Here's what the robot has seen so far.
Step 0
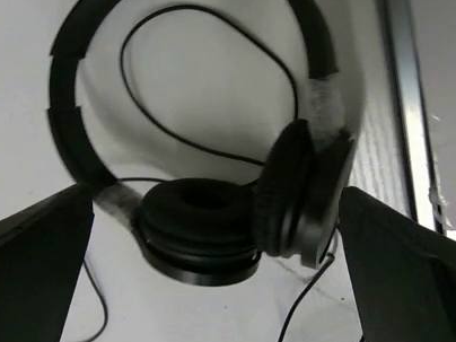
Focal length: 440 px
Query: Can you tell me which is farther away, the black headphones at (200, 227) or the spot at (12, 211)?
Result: spot at (12, 211)
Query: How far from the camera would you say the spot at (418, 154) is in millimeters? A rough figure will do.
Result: 218
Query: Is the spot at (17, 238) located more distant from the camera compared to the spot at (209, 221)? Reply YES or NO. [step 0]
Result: NO
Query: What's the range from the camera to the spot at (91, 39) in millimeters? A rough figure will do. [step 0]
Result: 262
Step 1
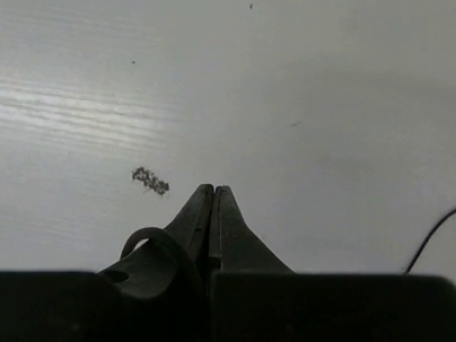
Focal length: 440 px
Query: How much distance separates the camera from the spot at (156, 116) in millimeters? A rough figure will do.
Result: 325
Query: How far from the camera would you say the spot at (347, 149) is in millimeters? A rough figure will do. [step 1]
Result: 338
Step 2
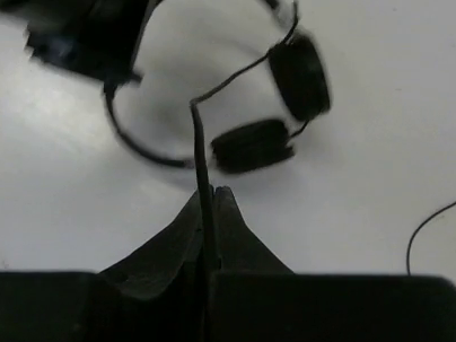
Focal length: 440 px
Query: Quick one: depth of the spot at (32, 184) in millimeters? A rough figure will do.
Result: 436
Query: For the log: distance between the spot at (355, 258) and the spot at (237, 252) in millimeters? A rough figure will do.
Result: 394
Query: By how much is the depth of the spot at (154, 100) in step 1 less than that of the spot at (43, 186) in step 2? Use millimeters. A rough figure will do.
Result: 114
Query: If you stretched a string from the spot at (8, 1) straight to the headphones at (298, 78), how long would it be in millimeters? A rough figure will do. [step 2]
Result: 222
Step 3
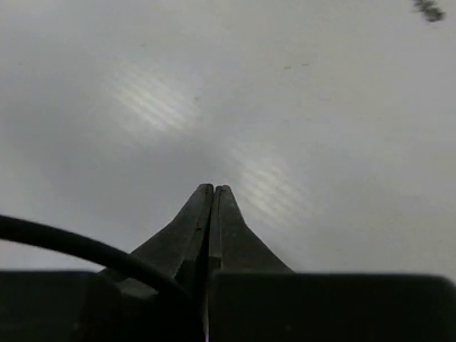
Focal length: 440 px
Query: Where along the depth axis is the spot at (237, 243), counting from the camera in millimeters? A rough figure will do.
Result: 95
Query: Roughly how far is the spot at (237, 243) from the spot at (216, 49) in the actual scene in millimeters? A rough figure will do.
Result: 207
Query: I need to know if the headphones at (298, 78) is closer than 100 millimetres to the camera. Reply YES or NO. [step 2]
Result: NO
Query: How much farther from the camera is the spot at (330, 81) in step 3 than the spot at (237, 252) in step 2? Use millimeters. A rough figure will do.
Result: 174
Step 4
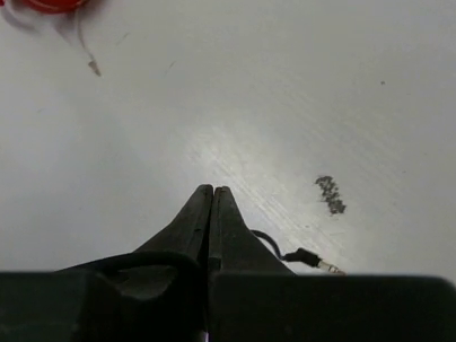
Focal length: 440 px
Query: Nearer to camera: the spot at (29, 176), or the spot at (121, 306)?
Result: spot at (121, 306)
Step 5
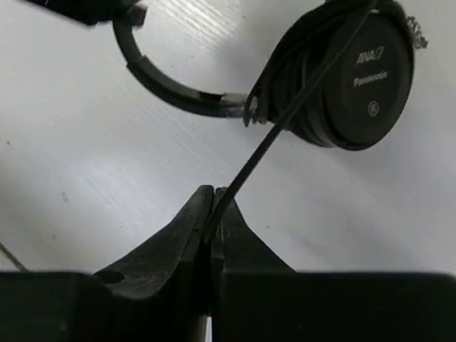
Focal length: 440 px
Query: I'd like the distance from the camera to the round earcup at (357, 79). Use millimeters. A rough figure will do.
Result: 221
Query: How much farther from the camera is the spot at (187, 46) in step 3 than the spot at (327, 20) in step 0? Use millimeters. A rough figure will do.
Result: 74
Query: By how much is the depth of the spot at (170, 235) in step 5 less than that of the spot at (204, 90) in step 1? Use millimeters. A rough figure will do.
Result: 224
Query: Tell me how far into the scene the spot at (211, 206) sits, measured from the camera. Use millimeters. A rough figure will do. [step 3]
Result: 122
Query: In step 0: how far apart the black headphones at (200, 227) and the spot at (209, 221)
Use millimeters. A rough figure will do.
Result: 5
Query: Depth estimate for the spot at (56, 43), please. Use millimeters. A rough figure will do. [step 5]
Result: 409
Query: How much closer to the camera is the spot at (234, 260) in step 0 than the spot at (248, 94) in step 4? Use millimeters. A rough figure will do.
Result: 124
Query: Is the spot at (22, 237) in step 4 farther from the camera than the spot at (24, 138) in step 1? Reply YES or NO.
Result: YES
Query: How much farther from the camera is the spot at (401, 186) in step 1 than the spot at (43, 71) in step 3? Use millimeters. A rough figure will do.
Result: 47
